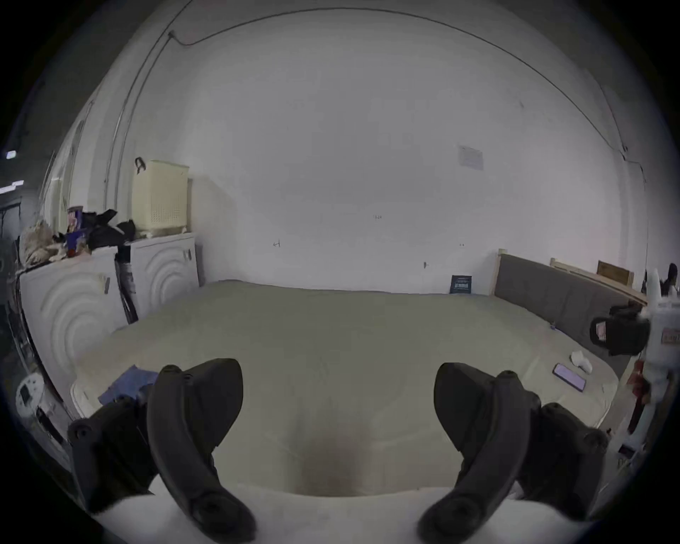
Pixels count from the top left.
Checking the point at (344, 368) against the point at (373, 169), the one with less depth is the point at (344, 368).
The distance from the point at (373, 169) to the point at (189, 206) is 138.7 cm.
Ranking the point at (164, 300) and the point at (216, 327) by depth, the farther comes out as the point at (164, 300).
